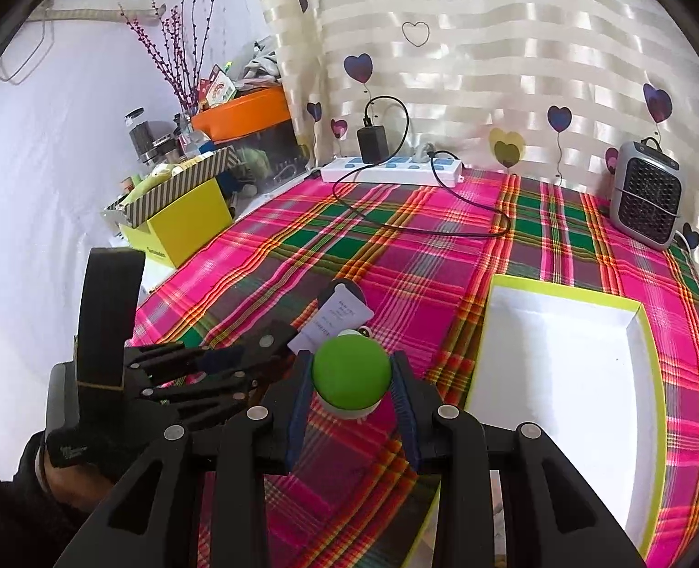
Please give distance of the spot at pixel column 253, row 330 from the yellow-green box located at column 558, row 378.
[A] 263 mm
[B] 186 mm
A
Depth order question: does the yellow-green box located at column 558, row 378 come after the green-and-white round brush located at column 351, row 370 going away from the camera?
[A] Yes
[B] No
A
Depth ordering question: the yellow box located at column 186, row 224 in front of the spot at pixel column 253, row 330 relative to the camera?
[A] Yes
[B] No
B
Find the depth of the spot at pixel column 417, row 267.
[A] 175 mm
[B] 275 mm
B
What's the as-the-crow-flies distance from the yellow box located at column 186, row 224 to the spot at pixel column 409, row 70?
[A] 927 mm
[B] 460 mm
B
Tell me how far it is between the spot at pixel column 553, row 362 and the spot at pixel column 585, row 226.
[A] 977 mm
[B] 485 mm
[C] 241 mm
C
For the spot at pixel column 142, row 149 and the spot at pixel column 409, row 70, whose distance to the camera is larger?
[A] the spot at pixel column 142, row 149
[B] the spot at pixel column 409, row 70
A
